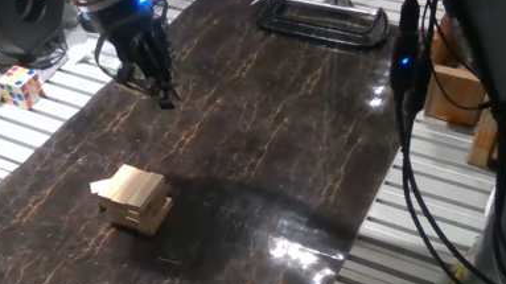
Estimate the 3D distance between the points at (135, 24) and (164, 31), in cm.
9.3
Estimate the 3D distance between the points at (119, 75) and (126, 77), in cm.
1.1
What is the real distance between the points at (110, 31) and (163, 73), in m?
0.11
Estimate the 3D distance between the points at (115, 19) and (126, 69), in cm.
6.1
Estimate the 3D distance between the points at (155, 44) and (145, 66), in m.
0.03
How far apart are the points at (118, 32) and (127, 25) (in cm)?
1.4
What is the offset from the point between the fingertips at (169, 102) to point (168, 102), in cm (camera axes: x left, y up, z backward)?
0.0, -0.3, 1.7
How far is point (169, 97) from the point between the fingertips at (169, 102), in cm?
2.2
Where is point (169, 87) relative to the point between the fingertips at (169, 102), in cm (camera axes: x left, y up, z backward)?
-0.2, 1.7, 1.4
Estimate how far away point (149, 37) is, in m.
0.77
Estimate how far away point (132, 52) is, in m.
0.74
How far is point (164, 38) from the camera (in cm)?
80.9
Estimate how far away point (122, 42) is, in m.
0.73
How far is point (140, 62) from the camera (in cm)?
76.2
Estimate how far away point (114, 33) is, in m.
0.72
